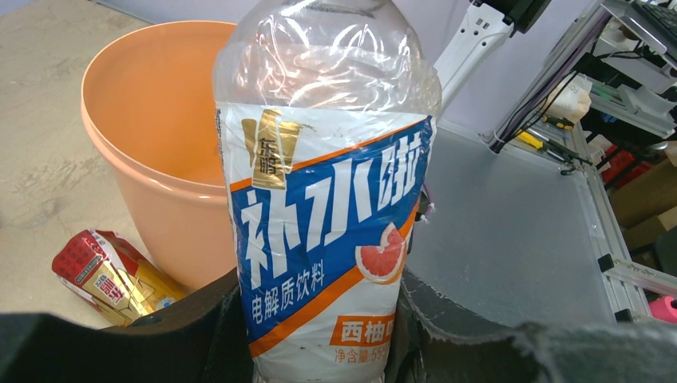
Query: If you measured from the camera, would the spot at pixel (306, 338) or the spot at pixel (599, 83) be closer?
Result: the spot at pixel (306, 338)
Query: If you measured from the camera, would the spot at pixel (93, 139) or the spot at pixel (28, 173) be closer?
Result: the spot at pixel (93, 139)
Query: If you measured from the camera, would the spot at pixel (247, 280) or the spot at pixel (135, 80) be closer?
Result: the spot at pixel (247, 280)
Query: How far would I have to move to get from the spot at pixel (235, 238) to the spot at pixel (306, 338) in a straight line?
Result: 3.1 cm
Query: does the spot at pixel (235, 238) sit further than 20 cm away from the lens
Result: no
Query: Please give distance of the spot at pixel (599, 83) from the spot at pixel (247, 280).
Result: 142.0 cm
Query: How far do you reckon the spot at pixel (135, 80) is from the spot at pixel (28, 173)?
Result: 27.2 cm
